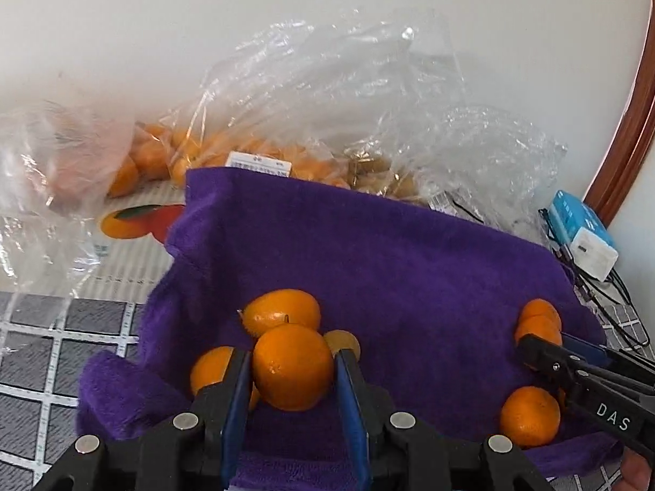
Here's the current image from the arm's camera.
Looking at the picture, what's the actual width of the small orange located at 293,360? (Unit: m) 0.027 m, roughly.
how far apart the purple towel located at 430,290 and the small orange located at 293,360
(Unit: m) About 0.169 m, straight-line.
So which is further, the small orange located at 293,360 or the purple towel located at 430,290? The purple towel, by depth.
